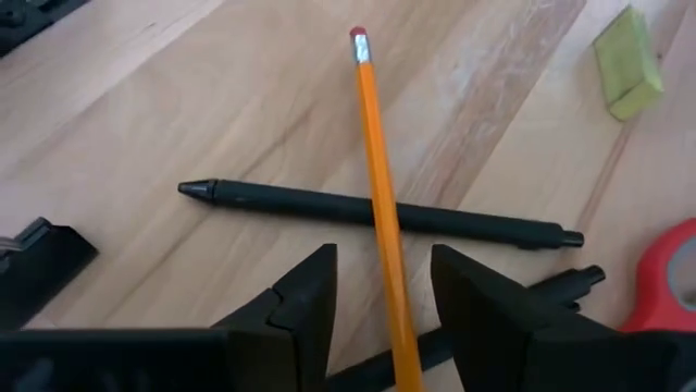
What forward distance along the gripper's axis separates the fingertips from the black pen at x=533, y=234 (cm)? 1.7
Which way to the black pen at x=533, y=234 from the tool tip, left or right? right
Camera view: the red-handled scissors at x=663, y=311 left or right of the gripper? right
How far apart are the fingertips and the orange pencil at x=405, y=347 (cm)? 2.6
